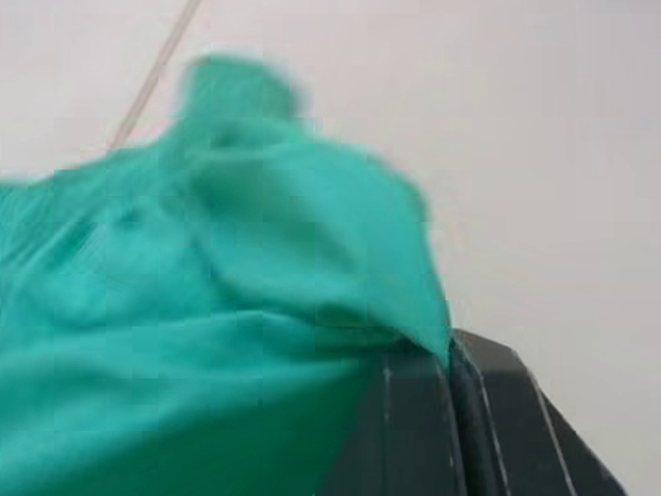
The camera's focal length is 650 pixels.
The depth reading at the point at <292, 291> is 99 millimetres.
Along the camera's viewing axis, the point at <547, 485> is 59 millimetres out.
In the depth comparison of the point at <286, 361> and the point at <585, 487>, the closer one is the point at <585, 487>.
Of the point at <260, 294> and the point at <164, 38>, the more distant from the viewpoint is the point at <164, 38>.
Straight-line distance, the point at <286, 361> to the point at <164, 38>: 288 millimetres.
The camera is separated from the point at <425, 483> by 60 millimetres.
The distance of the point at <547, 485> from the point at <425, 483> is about 12 millimetres.
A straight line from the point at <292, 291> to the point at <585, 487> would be 52 millimetres long.
